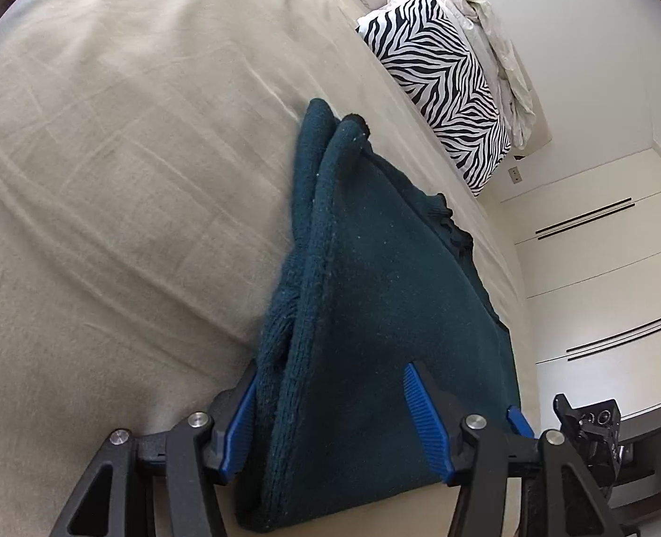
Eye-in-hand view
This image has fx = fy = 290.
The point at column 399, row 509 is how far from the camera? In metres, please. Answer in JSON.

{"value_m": 0.131}

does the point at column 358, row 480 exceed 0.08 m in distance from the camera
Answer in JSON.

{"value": true}

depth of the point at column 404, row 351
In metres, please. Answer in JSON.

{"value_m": 0.168}

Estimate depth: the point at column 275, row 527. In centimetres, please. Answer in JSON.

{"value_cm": 7.5}

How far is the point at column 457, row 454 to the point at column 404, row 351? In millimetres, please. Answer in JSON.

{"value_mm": 108}

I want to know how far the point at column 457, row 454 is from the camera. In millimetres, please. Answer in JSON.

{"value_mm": 61}

